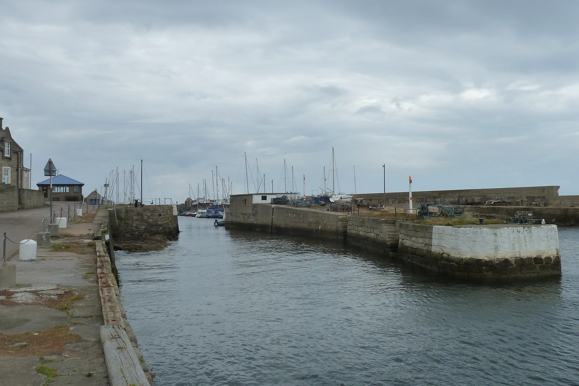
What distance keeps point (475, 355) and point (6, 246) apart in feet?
51.5

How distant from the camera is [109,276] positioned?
11.8 m

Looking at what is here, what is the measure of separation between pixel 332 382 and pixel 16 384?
629 centimetres

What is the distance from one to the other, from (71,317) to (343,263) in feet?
68.1

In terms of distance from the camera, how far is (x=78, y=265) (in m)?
13.8

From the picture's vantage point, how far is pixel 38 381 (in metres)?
5.41

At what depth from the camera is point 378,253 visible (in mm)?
30852

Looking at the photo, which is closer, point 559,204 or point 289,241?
point 289,241

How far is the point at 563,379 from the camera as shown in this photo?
1043 cm

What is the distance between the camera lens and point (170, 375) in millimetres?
10059

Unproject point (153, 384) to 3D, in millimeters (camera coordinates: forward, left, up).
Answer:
(9628, 2681, -3781)

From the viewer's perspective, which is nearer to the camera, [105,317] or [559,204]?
[105,317]

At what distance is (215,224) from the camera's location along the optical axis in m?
73.0

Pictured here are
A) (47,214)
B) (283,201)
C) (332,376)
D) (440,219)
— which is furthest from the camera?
(283,201)

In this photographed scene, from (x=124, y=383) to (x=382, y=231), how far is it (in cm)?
2631

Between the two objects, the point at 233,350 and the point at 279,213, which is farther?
the point at 279,213

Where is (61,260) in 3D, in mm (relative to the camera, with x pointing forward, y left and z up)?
(14778, 7033, -2075)

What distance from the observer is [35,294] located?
9.72 metres

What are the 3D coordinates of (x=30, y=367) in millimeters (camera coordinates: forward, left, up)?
(5812, 3138, -2121)

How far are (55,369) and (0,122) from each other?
201 ft

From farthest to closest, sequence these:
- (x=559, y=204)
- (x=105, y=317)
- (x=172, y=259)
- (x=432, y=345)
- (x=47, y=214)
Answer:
(x=559, y=204) > (x=47, y=214) > (x=172, y=259) > (x=432, y=345) > (x=105, y=317)

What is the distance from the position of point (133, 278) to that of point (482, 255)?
1557 centimetres

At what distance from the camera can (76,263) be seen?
14.1 meters
